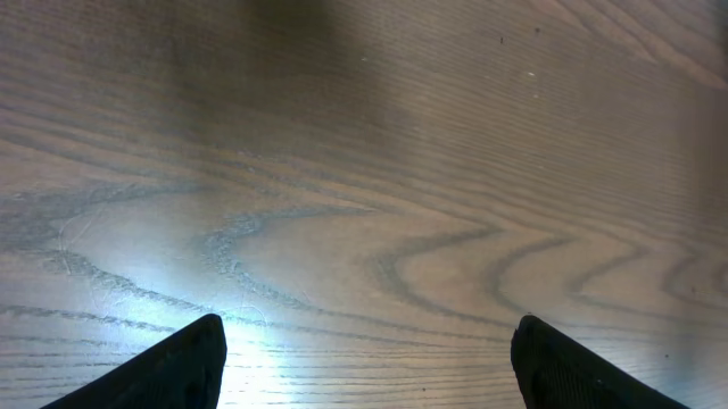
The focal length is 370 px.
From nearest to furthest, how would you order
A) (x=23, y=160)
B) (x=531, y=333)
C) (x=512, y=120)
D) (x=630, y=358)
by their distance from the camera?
(x=531, y=333) → (x=23, y=160) → (x=512, y=120) → (x=630, y=358)

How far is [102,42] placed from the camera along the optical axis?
18.8 cm

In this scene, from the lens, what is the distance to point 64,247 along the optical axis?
0.620 feet

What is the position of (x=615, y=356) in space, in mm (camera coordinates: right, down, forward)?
(246, 150, 361)

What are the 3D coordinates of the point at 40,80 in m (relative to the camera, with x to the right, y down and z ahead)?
(-0.161, -0.061, 0.180)

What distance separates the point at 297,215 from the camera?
0.233m

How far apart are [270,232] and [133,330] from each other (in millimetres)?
91

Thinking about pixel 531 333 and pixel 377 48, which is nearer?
pixel 531 333

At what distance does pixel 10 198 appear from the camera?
179 millimetres

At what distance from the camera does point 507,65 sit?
285mm

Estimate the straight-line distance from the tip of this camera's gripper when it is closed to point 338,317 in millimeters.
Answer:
161

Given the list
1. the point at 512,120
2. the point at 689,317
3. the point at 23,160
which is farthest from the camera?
the point at 689,317

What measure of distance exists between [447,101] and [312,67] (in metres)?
0.101

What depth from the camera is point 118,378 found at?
62 mm

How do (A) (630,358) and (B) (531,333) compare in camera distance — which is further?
(A) (630,358)

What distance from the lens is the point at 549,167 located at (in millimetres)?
309

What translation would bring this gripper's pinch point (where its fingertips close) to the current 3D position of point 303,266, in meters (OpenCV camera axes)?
(-0.040, 0.006, 0.142)

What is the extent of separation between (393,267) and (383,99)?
0.116m

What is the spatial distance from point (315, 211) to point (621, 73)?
0.308 meters

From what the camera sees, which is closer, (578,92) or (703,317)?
(578,92)

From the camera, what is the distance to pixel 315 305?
0.243 m

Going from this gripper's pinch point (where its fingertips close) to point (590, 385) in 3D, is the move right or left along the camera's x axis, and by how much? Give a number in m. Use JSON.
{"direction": "right", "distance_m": 0.040}

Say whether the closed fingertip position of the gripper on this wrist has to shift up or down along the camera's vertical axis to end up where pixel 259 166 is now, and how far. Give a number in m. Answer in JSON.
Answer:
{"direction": "up", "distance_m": 0.057}

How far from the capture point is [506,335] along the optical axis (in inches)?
12.06

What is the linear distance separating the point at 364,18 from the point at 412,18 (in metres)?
0.036

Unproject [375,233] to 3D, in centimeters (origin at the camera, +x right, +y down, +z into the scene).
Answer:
(0.6, 2.0, 25.4)

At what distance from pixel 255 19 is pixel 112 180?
0.120 m
